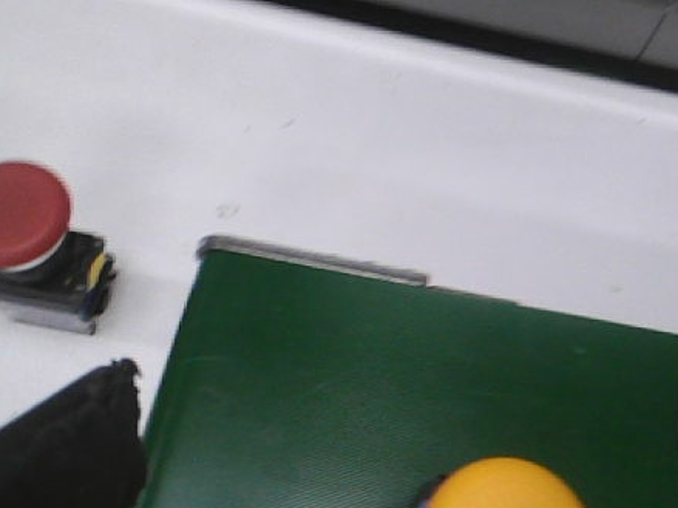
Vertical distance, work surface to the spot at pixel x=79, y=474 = 215 mm
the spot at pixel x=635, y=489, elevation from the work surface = 70 mm
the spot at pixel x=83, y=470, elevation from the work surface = 215 mm
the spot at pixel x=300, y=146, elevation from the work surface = 0 mm
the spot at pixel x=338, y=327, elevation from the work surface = 71 mm
